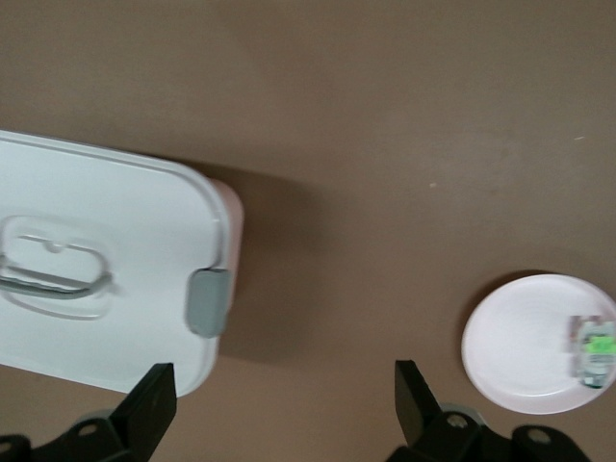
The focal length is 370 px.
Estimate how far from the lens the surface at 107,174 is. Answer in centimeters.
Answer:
Looks like 32.6 cm.
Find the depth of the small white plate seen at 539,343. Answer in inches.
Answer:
The small white plate seen at 539,343 sits about 18.2 in away.
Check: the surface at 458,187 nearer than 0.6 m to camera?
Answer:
Yes
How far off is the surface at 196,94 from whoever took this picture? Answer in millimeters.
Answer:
Roughly 460 mm.
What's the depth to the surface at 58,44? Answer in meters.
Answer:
Somewhere near 0.467 m.
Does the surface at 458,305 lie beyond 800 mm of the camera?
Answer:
No
